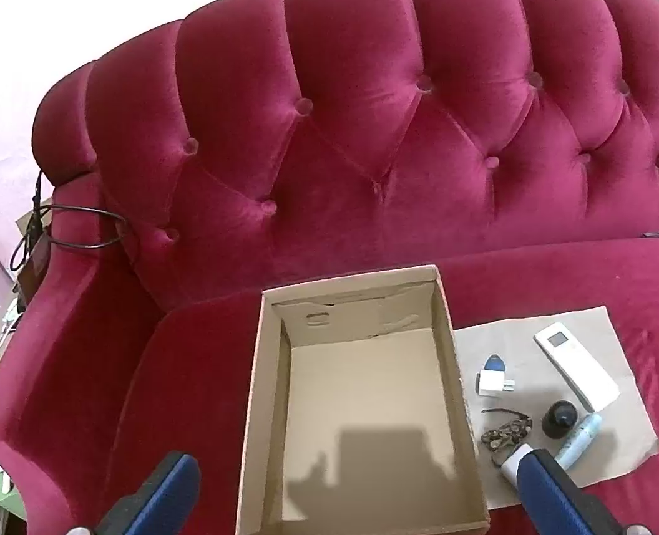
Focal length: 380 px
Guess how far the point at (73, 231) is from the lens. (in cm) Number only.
58.7

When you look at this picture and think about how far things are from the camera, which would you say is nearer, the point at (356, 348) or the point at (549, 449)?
point at (549, 449)

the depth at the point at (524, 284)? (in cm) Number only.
54.1

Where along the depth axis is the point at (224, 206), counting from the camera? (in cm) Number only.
61.0

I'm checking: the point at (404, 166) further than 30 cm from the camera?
yes

